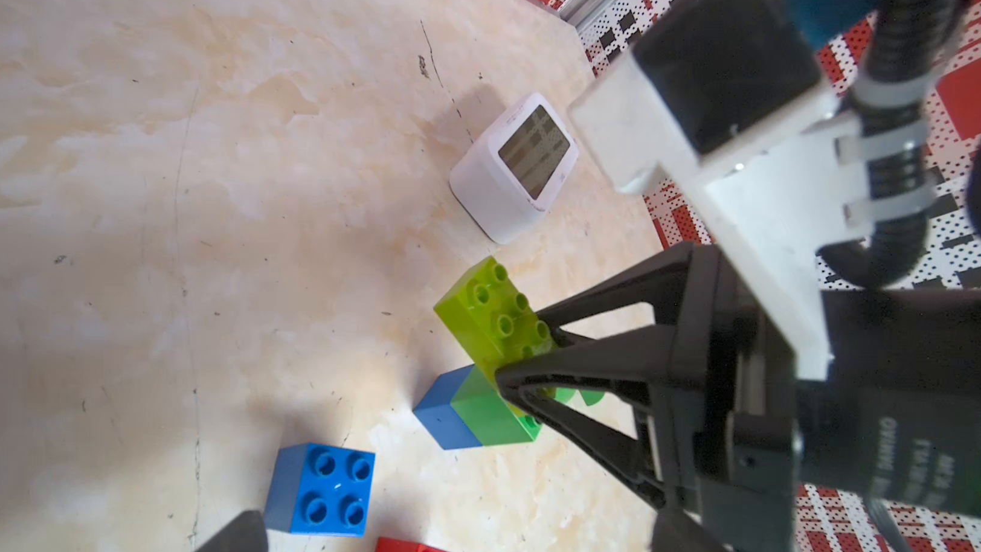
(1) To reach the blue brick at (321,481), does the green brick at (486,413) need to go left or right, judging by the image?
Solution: left
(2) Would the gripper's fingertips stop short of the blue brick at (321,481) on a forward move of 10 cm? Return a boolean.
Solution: false
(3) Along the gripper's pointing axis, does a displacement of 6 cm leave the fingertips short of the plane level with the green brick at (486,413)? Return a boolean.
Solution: true
